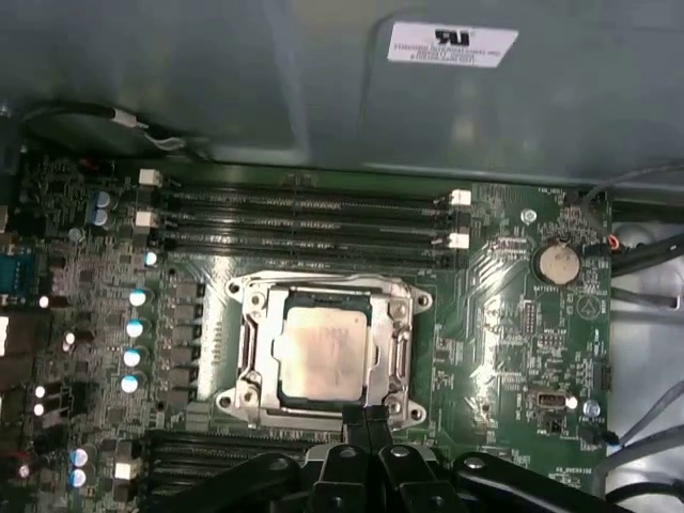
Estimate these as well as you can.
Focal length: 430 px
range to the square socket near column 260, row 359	8.0 inches.
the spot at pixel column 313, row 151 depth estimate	7.7 inches.
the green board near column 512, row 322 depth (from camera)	8.3 inches.
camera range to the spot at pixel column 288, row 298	8.1 inches.
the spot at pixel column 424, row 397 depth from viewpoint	8.2 inches.
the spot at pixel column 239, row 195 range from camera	8.4 inches.
